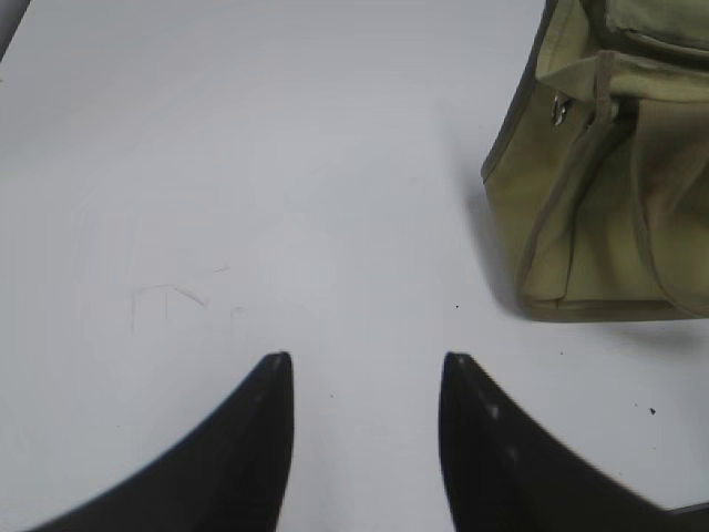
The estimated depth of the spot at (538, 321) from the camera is 29 cm.
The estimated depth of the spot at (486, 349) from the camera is 27 cm.
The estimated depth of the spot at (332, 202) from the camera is 34 cm.
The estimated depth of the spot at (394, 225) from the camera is 33 cm.
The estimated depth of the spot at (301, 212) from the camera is 33 cm.
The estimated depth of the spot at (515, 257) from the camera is 28 cm.
